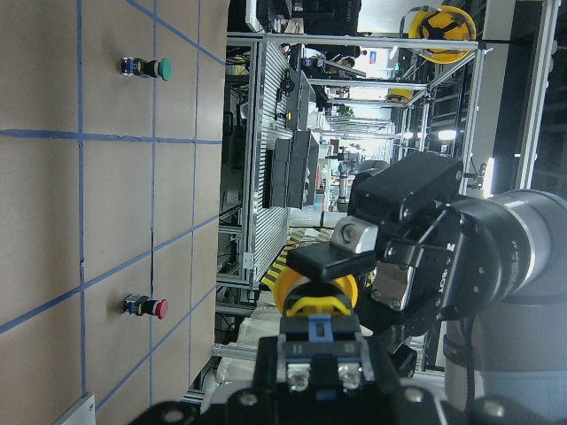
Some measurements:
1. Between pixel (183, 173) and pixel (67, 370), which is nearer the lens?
pixel (67, 370)
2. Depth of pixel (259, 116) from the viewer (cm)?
179.2
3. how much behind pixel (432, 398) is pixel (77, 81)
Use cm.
49.1
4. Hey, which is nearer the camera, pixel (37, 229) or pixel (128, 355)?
pixel (37, 229)
